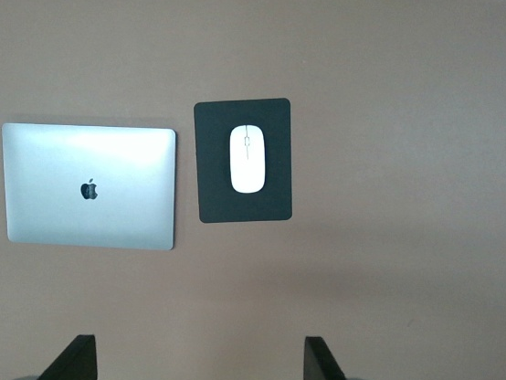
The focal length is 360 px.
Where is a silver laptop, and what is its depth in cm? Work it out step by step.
Location: (89, 185)
Opposite edges: (4, 183), (173, 189)
Size in the image = sqrt((173 - 4)**2 + (189 - 183)**2) = 169 px
Actual size ~ 30.5 cm
Distance from the camera = focal length * actual size / size in the image = 360 * 30.5 / 169 = 65.0 cm
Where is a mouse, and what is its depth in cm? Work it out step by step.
Location: (247, 139)
Opposite edges: (247, 125), (247, 193)
Size in the image = 193 - 125 = 68 px
Actual size ~ 11.3 cm
Distance from the camera = focal length * actual size / size in the image = 360 * 11.3 / 68 = 59.8 cm
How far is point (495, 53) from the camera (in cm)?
58.0
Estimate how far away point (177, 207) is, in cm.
63.1
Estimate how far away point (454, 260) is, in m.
0.634
